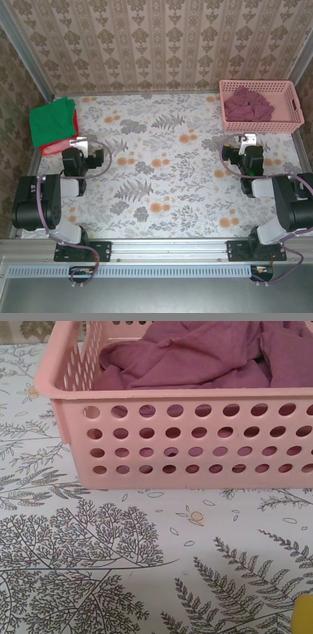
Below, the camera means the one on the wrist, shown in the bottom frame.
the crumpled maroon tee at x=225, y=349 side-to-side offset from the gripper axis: 6.9 centimetres to the right
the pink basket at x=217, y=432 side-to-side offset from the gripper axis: 4.9 centimetres to the right
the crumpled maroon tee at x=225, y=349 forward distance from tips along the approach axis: 17.9 centimetres
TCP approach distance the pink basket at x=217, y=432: 10.7 centimetres
